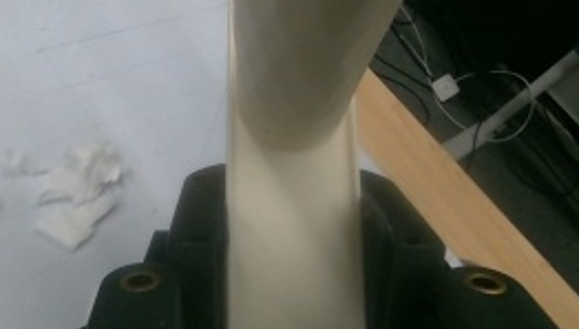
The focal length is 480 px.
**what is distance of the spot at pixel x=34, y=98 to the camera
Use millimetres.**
251 mm

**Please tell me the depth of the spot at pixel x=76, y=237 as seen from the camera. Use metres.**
0.219 m

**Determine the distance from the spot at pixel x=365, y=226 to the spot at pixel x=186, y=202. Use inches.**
1.4 in

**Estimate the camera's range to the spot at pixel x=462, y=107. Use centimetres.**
169.1 cm

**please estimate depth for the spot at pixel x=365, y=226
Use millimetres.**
91 mm

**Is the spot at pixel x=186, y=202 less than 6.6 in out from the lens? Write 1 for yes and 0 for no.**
1

